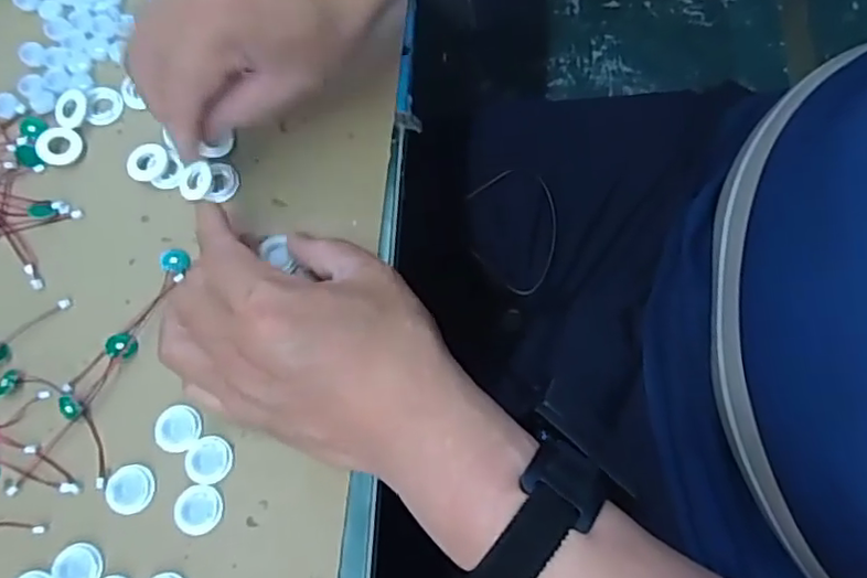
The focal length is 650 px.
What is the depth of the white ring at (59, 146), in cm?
36.9
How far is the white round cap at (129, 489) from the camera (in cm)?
32.1
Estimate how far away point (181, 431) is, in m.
0.327
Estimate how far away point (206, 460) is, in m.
0.324
